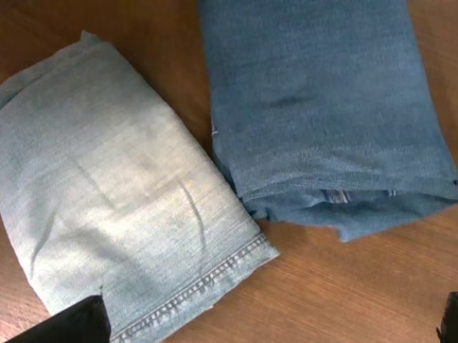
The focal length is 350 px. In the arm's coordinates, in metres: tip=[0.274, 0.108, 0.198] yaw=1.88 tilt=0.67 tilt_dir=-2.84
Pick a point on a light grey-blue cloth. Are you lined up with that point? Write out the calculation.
Light grey-blue cloth: pixel (133, 229)
Spot straight below the gripper: (274, 280)
Error right in the image: about -0.111 m
Error up in the image: about 0.038 m
Image right, in the arm's axes = (cos(yaw), sin(yaw)) = (cos(1.88), sin(1.88)) = (-0.304, 0.953)
Image up, in the arm's axes = (-sin(yaw), cos(yaw)) = (-0.953, -0.304)
Move = error right * image right + error up * image up = -0.111 * (-0.304, 0.953) + 0.038 * (-0.953, -0.304) = (-0.002, -0.117) m
Target = tip + move = (0.274, 0.108) + (-0.002, -0.117) = (0.272, -0.009) m
Length of the move = sqrt((-0.002)^2 + (-0.117)^2) = 0.117 m
Lined up (within 0.02 m)? 0.117 >= 0.02, so no
